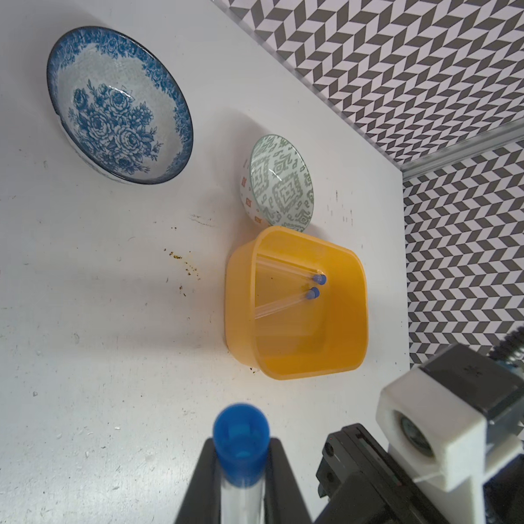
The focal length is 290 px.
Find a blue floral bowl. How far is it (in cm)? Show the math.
Location: (120, 106)
Edge pixels: (65, 132), (173, 78)
Size in the image = sqrt((173 - 65)**2 + (132 - 78)**2) = 121 px
Physical size ~ 11.0 cm
Depth = focal length * physical size / size in the image = 290 * 11.0 / 121 = 26.4 cm
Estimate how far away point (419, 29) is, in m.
0.454
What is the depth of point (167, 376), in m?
0.315
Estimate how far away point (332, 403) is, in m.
0.502
